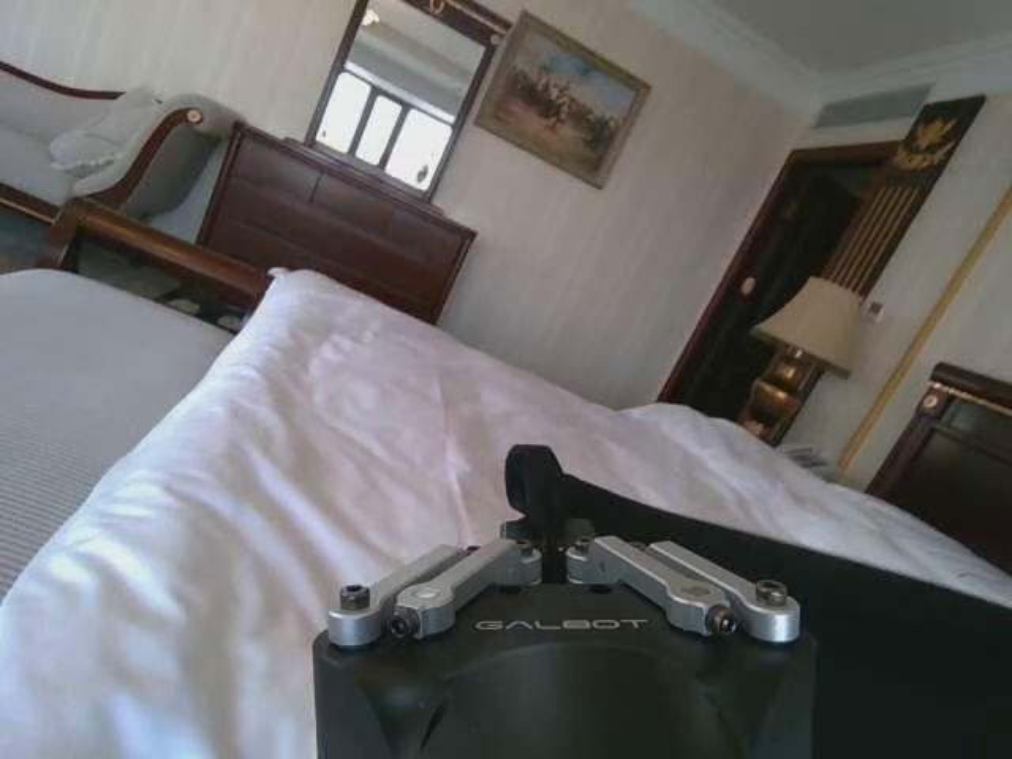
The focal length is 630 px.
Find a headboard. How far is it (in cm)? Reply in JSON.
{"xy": [946, 470], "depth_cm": 208.0}
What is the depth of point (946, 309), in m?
2.342
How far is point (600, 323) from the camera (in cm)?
378.5
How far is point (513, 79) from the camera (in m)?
3.254
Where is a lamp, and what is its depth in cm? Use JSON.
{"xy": [816, 324], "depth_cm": 248.3}
